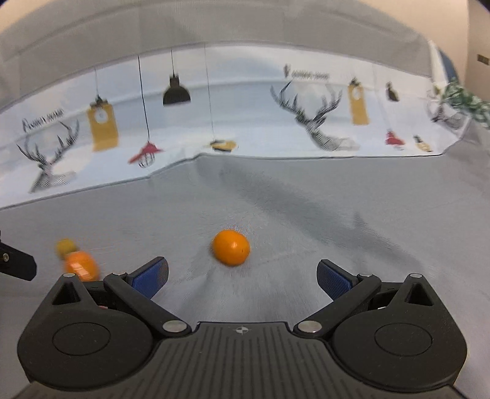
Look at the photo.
Would the claim 'the larger orange fruit at (81, 265) sits to the left of the small orange fruit at (231, 247) from the camera's view' be accurate?
yes
Mirror this picture across its vertical midline: is the larger orange fruit at (81, 265) now left or right of centre?
right
